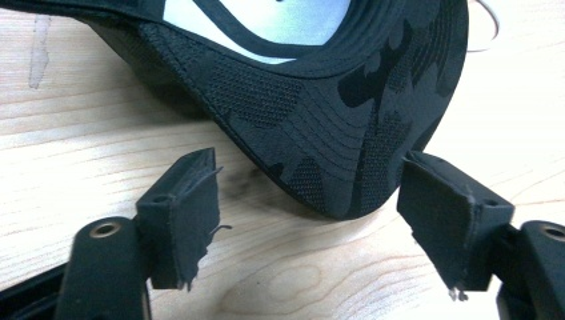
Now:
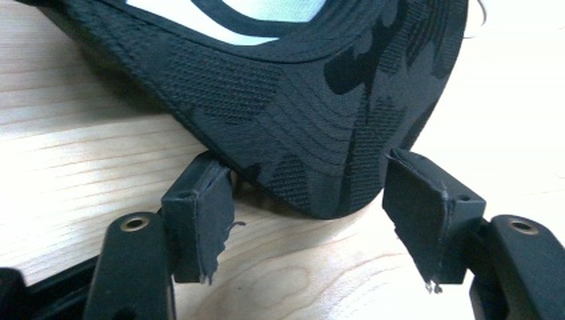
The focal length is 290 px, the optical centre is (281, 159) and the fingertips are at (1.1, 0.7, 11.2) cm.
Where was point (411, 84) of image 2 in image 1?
[416, 101]
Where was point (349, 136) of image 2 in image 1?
[360, 145]
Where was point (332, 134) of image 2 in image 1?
[345, 142]
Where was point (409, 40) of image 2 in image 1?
[414, 61]
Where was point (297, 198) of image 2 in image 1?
[314, 197]
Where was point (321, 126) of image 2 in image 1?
[335, 134]
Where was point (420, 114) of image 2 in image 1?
[425, 128]
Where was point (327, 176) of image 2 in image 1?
[340, 180]
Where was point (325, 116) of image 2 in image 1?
[339, 126]
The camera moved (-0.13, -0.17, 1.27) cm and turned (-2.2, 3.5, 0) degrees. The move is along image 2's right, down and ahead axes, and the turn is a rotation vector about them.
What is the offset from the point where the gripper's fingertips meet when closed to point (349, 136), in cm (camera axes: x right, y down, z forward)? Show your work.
In image 1: (360, 145)
Lens distortion: small
Without the rotation = (360, 145) rotated by (2.2, -3.5, 0) degrees = (341, 134)
Shift in x = 341 - 349 = -8 px, too small to triangulate
Estimated depth ≈ 12.6 cm
Right of the camera = (x - centre x) × depth / focal length = (349 - 281) × 12.6 / 290 = 3.0 cm
Down from the camera = (y - centre y) × depth / focal length = (136 - 159) × 12.6 / 290 = -1.0 cm
From the fingertips = (right, down, depth) - fingertips = (3.0, -1.0, 12.6) - (1.1, 0.7, 11.2) = (1.9, -1.7, 1.4) cm
Is that point where the fingertips would close? no
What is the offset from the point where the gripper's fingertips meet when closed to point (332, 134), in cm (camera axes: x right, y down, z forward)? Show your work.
In image 1: (345, 142)
Lens distortion: small
Without the rotation = (345, 142) rotated by (2.2, -3.5, 0) degrees = (327, 131)
Shift in x = 327 - 332 = -5 px, too small to triangulate
Estimated depth ≈ 12.1 cm
Right of the camera = (x - centre x) × depth / focal length = (332 - 281) × 12.1 / 290 = 2.1 cm
Down from the camera = (y - centre y) × depth / focal length = (134 - 159) × 12.1 / 290 = -1.0 cm
From the fingertips = (right, down, depth) - fingertips = (2.1, -1.0, 12.1) - (1.1, 0.7, 11.2) = (1.0, -1.7, 0.9) cm
Is that point where the fingertips would close? maybe
